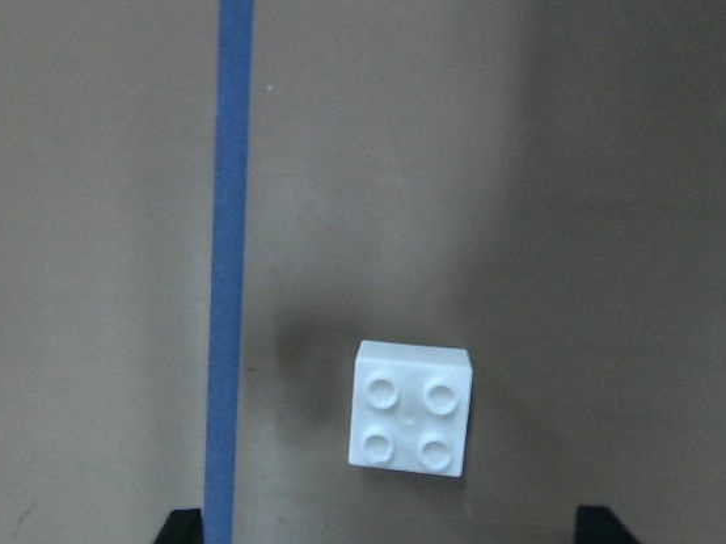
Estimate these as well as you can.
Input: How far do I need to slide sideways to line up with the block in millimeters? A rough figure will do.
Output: right by 6
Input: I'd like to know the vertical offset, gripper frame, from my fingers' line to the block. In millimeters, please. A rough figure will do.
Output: up by 26
